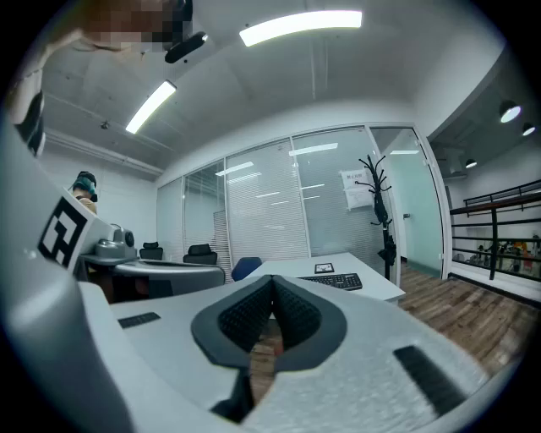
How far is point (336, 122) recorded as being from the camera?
1480 mm

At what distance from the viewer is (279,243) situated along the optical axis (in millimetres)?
1561

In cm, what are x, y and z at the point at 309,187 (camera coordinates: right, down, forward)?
(47.5, -31.7, 152.4)

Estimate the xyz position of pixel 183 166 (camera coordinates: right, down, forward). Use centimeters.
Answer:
(-192.7, -101.6, 235.4)

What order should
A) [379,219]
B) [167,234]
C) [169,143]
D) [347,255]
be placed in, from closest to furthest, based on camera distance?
[379,219] → [347,255] → [167,234] → [169,143]

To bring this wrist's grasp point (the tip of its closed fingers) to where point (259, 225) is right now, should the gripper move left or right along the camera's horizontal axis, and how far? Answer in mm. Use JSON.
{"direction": "left", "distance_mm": 146}

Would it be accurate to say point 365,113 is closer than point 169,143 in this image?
Yes

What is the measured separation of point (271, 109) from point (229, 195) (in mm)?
1637

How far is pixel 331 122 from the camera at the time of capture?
1.50 meters

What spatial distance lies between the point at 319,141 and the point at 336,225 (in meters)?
1.13

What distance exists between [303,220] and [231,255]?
1.12m

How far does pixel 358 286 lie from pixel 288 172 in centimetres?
144.9

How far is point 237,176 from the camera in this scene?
6.135 ft

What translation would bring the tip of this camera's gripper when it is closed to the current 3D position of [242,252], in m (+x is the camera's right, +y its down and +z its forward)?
(-0.402, 0.500, 1.597)

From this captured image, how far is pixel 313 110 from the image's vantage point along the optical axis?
1604 millimetres

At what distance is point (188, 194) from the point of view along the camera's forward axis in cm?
222.0

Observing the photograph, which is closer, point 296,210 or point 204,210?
point 296,210

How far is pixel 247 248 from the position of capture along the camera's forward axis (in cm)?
168.7

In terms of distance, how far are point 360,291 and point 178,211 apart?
2942mm

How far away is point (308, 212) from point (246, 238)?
2.904 feet

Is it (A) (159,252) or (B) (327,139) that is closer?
(B) (327,139)

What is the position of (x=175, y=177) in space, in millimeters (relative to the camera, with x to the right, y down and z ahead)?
(-2157, -800, 2404)

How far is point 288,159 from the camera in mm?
1645

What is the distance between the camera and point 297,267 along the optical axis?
1.11 metres

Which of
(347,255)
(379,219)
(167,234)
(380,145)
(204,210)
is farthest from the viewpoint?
(167,234)

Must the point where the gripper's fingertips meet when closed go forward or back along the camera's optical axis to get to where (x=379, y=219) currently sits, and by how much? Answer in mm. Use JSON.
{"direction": "forward", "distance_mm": 923}

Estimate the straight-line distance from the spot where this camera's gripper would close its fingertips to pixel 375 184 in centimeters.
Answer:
143.8
